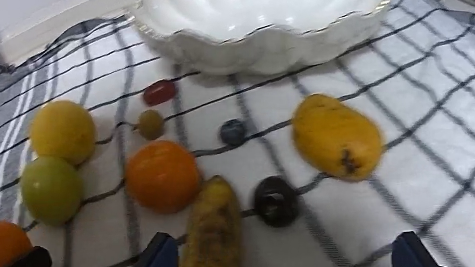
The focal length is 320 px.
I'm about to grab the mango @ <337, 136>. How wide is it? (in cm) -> 4.5
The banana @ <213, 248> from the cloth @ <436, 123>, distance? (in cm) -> 19.3
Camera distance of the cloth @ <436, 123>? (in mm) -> 238
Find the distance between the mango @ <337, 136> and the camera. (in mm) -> 185
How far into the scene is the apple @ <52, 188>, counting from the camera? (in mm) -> 167
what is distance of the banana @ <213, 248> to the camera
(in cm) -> 14.8
